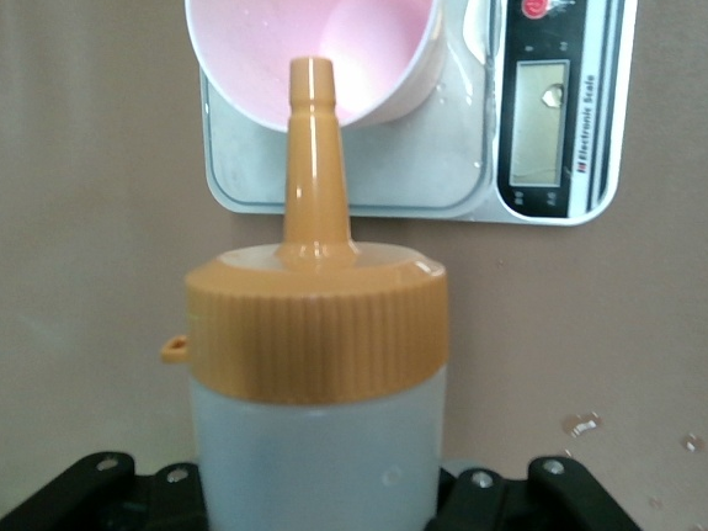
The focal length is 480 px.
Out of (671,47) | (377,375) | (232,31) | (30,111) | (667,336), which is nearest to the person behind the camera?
(377,375)

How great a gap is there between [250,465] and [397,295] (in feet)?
0.448

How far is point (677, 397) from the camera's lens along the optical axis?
0.232 meters

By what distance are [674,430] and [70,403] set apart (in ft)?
1.352

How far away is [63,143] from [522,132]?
0.977ft

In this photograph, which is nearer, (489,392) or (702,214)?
(702,214)

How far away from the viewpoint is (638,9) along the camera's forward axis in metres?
0.204

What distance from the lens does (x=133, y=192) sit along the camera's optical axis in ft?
1.040

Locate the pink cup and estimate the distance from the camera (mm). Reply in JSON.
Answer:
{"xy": [345, 24], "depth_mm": 213}

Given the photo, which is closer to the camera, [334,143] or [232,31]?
[334,143]

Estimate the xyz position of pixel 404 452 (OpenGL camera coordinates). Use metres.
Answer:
(0.009, -0.035, -0.089)

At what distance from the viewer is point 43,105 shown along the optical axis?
0.326 metres

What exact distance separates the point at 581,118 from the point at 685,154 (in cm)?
5.4

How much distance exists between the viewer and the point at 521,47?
0.204 m

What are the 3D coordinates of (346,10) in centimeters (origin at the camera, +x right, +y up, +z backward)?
(-0.3, 11.5, -21.2)

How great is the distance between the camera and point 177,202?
30.7 cm

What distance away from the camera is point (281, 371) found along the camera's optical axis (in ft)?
0.244

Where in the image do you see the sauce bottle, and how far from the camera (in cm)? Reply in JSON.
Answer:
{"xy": [320, 380], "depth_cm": 7.5}

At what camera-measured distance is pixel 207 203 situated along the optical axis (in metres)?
0.300
